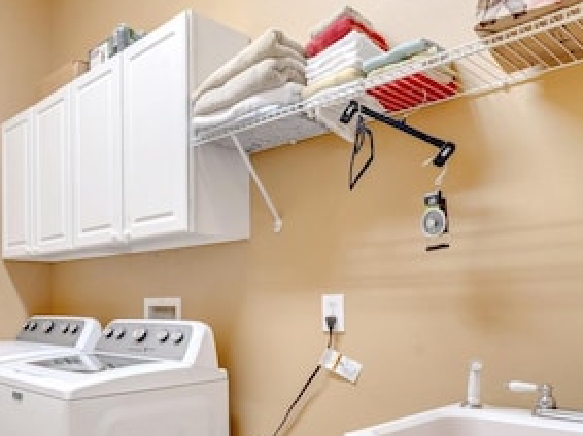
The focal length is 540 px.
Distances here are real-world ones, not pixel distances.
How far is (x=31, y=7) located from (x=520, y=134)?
2.85 meters

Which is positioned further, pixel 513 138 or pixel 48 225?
pixel 48 225

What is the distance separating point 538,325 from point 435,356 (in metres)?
0.27

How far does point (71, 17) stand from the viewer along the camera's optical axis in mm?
3131

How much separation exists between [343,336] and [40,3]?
2801mm

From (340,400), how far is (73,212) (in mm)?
1417

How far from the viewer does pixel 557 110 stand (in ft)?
5.24

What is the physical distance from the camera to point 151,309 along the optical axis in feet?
7.90

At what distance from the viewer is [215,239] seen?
2114 millimetres

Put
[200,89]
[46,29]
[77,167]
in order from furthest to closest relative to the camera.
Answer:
[46,29], [77,167], [200,89]

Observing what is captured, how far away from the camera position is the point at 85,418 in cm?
145

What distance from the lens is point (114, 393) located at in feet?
5.08

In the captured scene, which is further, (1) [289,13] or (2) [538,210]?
(1) [289,13]

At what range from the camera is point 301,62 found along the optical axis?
1839 mm

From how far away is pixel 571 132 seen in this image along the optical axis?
157cm

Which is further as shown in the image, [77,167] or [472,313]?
[77,167]

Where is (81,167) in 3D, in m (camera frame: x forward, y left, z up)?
(2.29, 0.95, 0.23)

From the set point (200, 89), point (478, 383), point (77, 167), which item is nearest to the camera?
point (478, 383)

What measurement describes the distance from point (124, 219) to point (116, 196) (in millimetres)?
106

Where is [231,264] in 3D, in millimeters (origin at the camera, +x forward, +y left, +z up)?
(2164, 257, -190)

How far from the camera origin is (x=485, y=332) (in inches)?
63.1

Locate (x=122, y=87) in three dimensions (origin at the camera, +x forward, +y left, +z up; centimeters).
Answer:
(215, 69, 52)

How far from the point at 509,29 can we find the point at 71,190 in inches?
68.9
